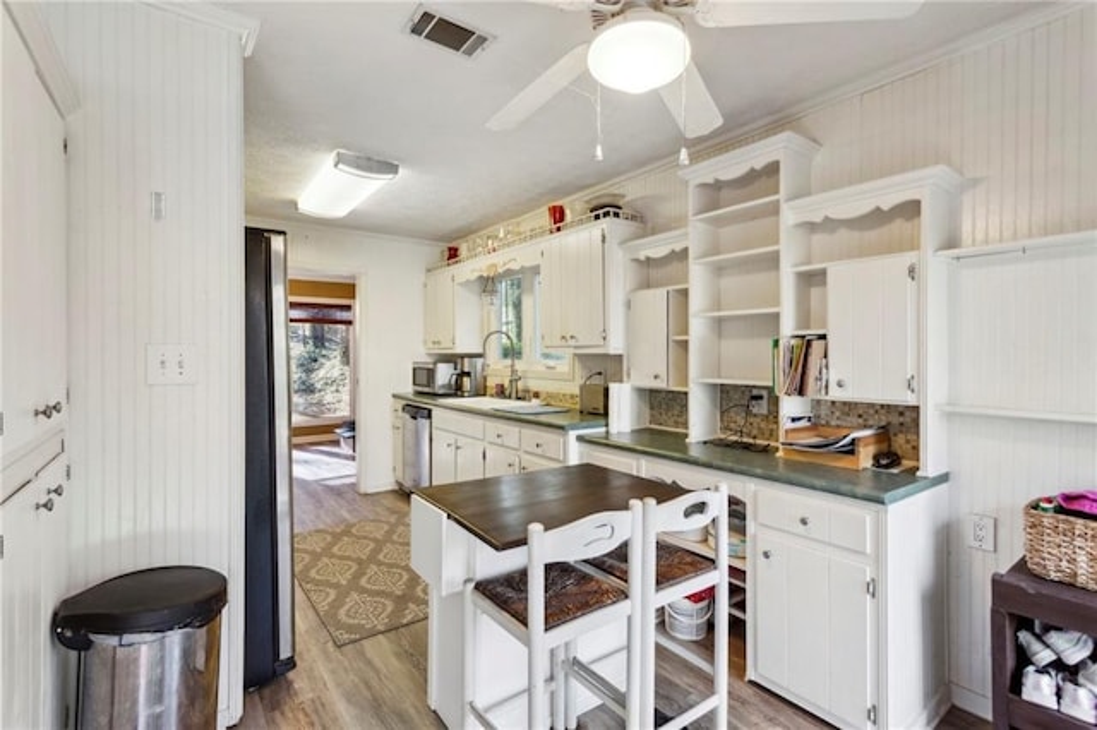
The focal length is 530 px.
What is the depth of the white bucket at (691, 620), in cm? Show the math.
Opposite edges: (663, 614), (712, 614)
Real size ≈ 22.9 cm
Size in the image = 712 - 663 = 49 px
Depth = focal length * real size / size in the image = 530 * 22.9 / 49 = 247.7 cm
